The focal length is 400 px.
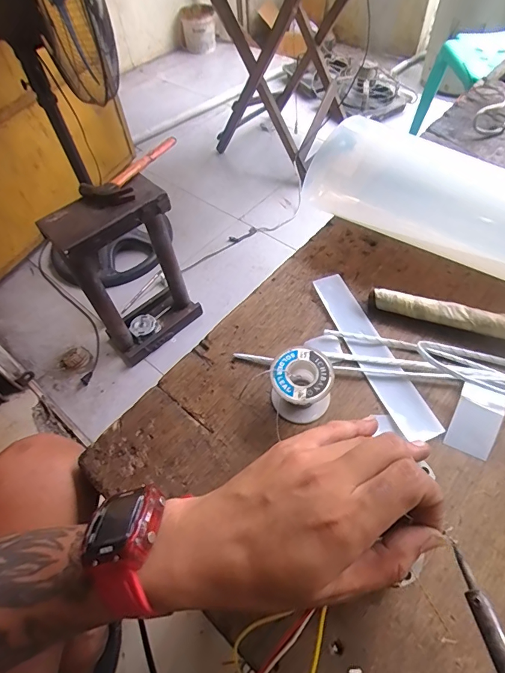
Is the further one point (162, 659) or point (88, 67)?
point (88, 67)

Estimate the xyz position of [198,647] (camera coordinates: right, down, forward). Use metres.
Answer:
(-0.085, 0.492, 0.673)

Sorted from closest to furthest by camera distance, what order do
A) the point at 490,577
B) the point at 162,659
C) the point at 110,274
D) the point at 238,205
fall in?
1. the point at 490,577
2. the point at 162,659
3. the point at 110,274
4. the point at 238,205

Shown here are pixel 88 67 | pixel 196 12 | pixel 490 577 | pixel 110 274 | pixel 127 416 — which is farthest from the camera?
pixel 196 12

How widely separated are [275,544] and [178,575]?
0.056m

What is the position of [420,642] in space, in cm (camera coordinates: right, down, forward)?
(10.5, 19.0, 26.3)

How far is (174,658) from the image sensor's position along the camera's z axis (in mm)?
665

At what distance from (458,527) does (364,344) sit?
15.8 cm

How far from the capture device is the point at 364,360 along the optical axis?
0.372 meters

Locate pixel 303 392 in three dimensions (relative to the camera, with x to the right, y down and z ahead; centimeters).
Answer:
(4.0, 4.3, 31.7)

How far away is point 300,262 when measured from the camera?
0.444 metres

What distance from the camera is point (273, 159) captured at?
1558 millimetres

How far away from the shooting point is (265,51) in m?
1.191

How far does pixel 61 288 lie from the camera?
1338 millimetres

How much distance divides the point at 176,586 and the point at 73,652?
1.583 feet

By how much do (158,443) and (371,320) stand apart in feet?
0.751

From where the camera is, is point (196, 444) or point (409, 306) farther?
point (409, 306)

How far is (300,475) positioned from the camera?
0.223 metres

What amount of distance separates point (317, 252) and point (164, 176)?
1370 mm

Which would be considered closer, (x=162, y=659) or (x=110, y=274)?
(x=162, y=659)

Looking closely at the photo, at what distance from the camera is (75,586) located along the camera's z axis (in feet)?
0.761

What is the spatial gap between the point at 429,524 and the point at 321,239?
321 mm

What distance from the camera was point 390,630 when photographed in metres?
0.268
